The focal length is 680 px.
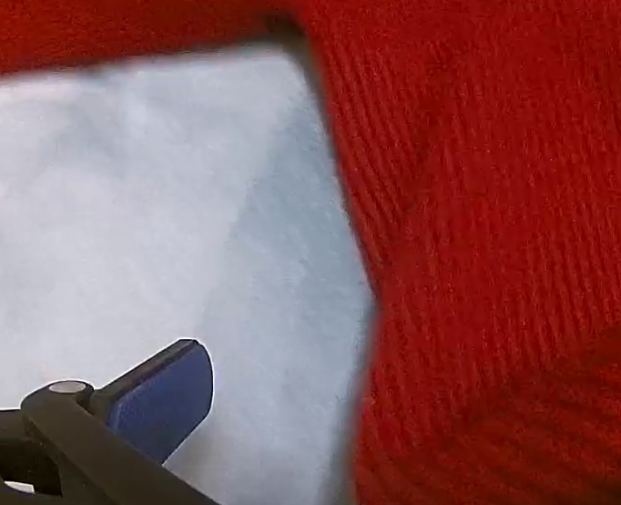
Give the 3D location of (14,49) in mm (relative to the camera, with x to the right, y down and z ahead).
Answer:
(-145, -91, 291)

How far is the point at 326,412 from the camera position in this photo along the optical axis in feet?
0.724

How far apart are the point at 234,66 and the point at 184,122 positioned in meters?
0.037

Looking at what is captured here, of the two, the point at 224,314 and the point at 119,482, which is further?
the point at 224,314

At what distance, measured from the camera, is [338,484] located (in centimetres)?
20.9

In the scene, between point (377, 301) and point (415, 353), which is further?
point (377, 301)

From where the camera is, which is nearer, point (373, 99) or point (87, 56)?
point (373, 99)

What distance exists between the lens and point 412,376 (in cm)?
19.0

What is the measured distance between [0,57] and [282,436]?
0.713 ft

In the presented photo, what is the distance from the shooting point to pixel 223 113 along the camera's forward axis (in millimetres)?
283

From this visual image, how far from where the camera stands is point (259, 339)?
23.4 centimetres

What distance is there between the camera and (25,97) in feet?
0.945

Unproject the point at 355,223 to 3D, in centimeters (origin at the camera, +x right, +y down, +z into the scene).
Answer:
(1.7, -1.1, 24.9)

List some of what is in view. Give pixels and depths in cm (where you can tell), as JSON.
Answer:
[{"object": "child-sized red knitted sweater", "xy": [547, 122]}, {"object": "bed", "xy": [28, 213], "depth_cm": 26.0}]

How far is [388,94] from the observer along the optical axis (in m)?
0.255

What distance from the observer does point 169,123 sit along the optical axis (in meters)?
0.281

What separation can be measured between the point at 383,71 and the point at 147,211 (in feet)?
0.354

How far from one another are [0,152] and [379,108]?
166 mm
